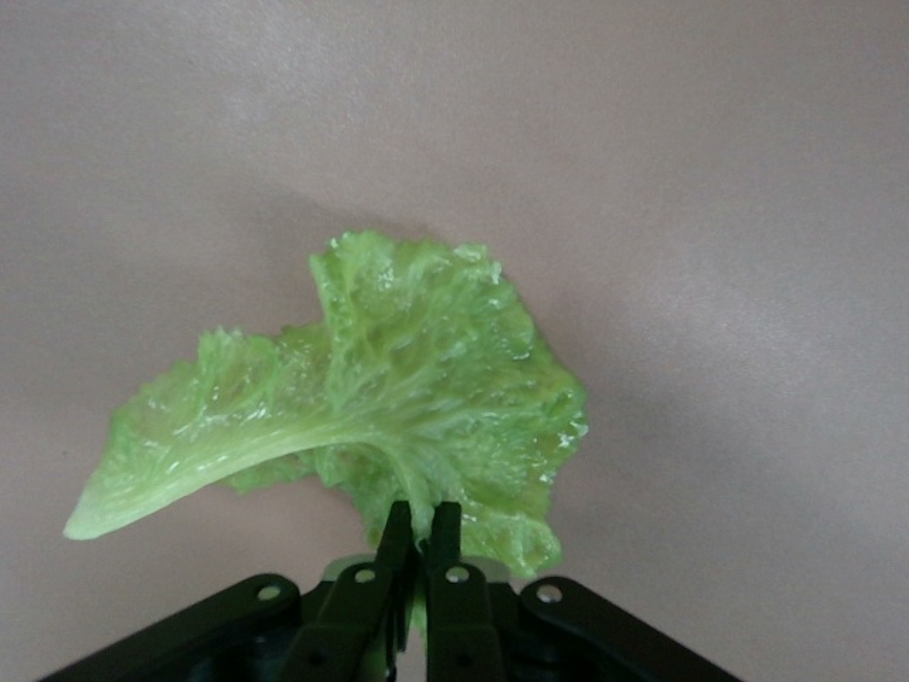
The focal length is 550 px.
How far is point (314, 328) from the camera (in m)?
0.152
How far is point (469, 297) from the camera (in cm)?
15.9
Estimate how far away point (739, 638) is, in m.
0.239
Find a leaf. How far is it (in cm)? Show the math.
Location: (382, 398)
Edge pixels: (153, 379), (585, 414)
Span in pixels = sqrt((585 - 153)**2 + (414 - 379)**2) = 433 px
Real span ~ 12.5 cm
Distance = focal length * real span / span in pixels = 550 * 12.5 / 433 = 15.9 cm
